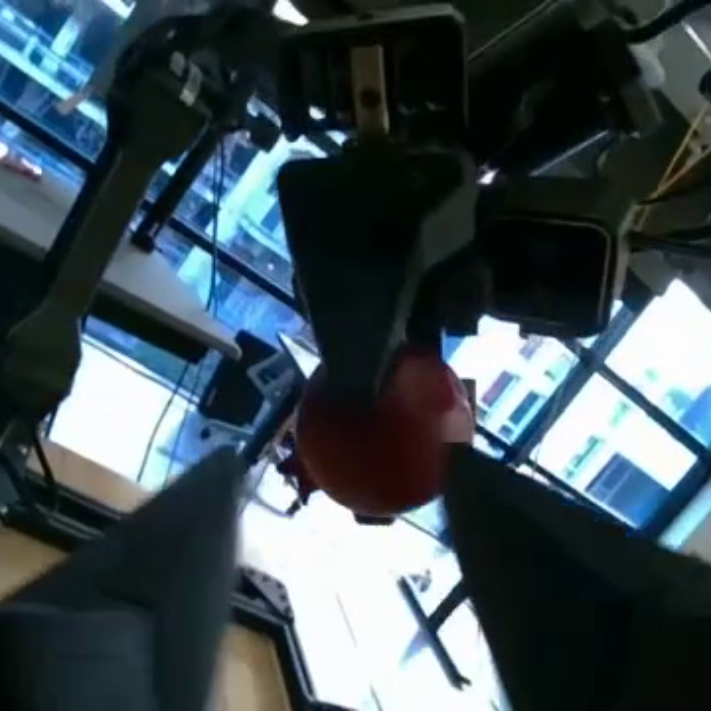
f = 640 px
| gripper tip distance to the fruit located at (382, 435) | 0.051 meters |
